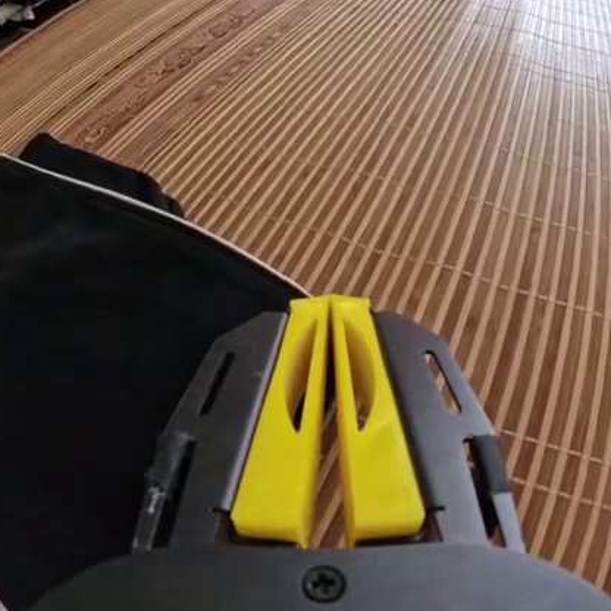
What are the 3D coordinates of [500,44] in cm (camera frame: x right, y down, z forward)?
(25.6, -33.9, 43.5)

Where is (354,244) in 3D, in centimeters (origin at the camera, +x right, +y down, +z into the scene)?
(3.8, -4.7, 31.4)

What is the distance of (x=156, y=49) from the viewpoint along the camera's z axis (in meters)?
0.566

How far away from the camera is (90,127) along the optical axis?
0.471m

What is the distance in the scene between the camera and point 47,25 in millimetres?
820

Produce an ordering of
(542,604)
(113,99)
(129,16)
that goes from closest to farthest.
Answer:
(542,604) < (113,99) < (129,16)

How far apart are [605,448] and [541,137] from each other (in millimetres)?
295

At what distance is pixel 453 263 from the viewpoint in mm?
291

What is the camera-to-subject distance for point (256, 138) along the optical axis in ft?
1.305

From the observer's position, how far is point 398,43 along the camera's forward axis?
0.464m

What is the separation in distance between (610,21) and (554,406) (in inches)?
25.78

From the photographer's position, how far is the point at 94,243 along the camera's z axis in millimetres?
263

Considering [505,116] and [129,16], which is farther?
[129,16]

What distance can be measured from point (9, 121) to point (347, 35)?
0.561 metres

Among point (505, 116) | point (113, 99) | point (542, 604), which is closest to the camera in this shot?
point (542, 604)

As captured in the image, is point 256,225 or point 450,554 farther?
point 256,225

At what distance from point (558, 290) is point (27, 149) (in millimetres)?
558

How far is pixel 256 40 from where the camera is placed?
52.0cm

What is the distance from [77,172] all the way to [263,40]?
34.5 centimetres

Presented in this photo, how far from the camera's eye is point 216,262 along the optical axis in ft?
0.826

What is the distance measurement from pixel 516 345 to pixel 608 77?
41.1cm

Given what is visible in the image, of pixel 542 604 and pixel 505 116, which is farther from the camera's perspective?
pixel 505 116

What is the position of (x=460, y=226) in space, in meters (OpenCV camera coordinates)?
(0.122, -0.061, 0.305)
